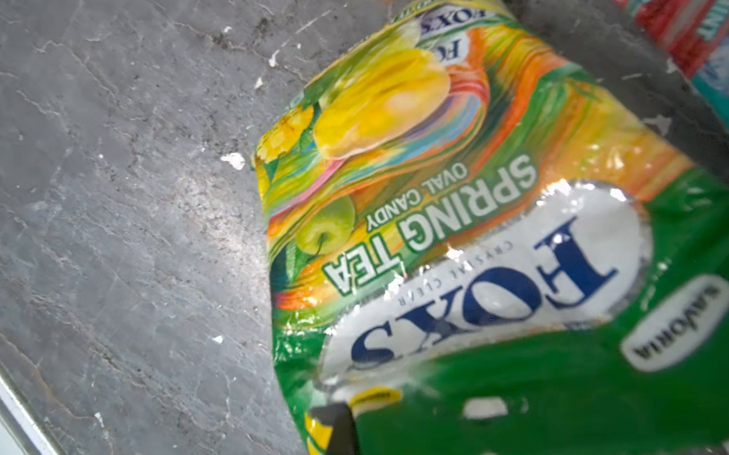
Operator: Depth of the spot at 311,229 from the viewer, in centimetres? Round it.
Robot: Depth: 13 centimetres.
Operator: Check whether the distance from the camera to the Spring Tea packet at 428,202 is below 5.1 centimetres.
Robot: No
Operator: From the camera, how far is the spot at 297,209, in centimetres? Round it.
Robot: Roughly 14 centimetres.
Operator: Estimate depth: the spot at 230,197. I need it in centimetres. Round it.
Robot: That's 20 centimetres.
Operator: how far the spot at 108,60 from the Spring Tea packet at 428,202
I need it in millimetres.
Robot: Roughly 193 millimetres.
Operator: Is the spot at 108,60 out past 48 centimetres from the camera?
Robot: No
